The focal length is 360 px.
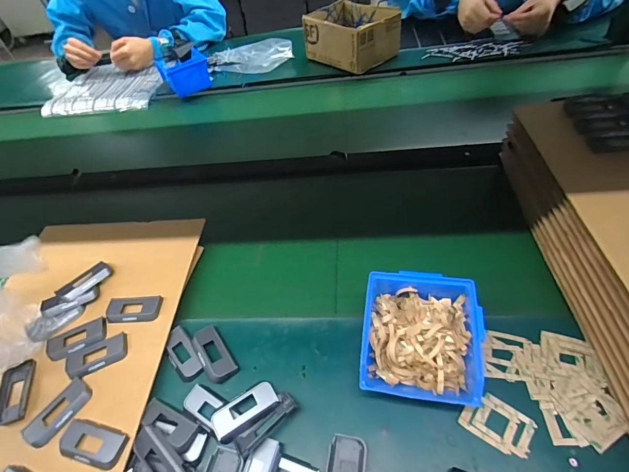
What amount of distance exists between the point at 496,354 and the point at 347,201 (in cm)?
38.6

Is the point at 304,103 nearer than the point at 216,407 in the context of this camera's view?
No

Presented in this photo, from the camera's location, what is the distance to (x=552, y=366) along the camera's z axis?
1.326 feet

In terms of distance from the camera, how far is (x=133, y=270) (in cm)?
54.9

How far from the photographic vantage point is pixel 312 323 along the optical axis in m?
0.49

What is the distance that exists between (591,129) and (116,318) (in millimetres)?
712

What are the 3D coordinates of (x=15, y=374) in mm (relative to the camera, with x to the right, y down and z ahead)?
(-383, 177, 467)

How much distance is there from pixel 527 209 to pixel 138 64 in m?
1.04

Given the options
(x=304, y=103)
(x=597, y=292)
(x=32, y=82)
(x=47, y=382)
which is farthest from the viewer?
(x=32, y=82)

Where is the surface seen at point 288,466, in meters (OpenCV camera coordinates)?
(-0.026, 0.240, 0.378)

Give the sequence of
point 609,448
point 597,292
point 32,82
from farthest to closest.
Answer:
point 32,82 > point 597,292 > point 609,448

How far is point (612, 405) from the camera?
1.214 ft

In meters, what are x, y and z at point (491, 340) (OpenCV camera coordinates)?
(0.211, 0.125, 0.436)

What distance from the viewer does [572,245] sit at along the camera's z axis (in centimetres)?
43.6

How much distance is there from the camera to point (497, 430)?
0.38 m

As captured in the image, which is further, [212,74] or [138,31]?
[138,31]

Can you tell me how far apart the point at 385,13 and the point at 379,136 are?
1.188 ft

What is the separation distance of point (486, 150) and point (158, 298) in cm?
58.3

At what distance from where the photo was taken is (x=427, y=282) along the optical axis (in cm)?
43.8

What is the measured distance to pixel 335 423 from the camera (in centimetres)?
40.5

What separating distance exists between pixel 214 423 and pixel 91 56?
1.07m

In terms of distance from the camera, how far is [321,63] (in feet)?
3.17

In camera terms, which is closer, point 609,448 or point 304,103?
point 609,448
